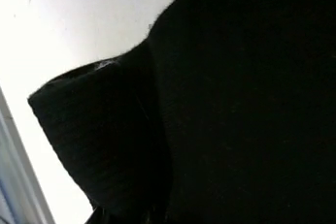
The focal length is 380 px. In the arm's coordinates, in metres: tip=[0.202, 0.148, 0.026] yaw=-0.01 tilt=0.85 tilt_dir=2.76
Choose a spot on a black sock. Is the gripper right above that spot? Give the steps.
Black sock: at (309, 80)
Going straight down, the gripper lands at: (156, 195)
Gap right in the picture: about 0.051 m
Gap up in the picture: about 0.065 m
Picture right, in the arm's axes = (cos(yaw), sin(yaw)) = (cos(-0.01), sin(-0.01)) = (1.000, -0.010)
Picture up, in the arm's axes = (-sin(yaw), cos(yaw)) = (0.010, 1.000)
Move = gap right * picture right + gap up * picture up = 0.051 * (1.000, -0.010) + 0.065 * (0.010, 1.000) = (0.052, 0.064) m
Goal = tip + move = (0.202, 0.148) + (0.052, 0.064) = (0.254, 0.212) m
Length of the move = sqrt(0.052^2 + 0.064^2) = 0.082 m
Lined up (within 0.02 m)? 0.082 >= 0.02, so no
